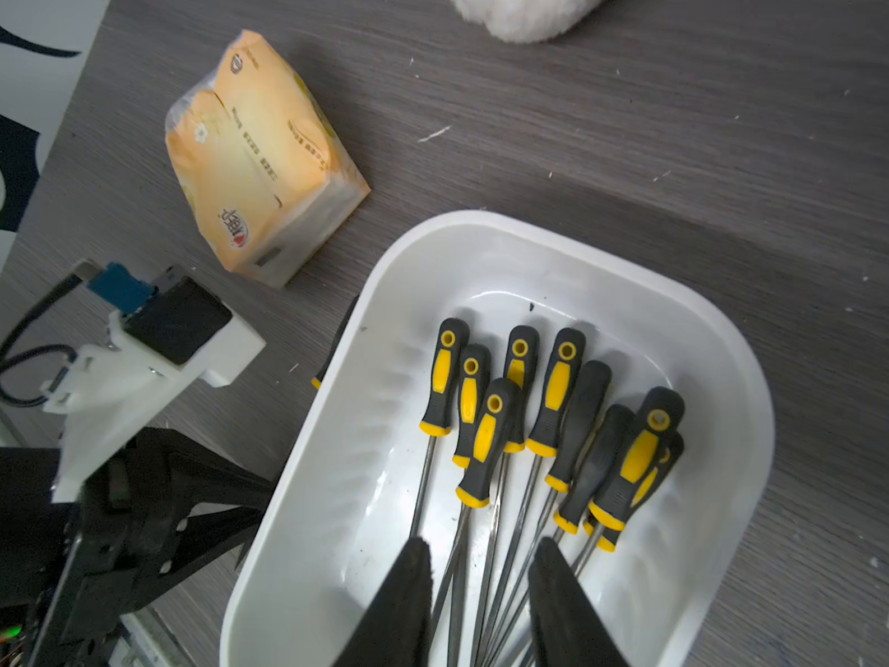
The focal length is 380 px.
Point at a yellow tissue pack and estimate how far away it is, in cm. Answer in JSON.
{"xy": [269, 176], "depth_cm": 22.9}
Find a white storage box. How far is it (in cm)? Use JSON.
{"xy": [478, 267], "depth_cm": 19.4}
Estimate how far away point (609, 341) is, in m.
0.191
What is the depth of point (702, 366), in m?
0.142
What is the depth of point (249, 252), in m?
0.232
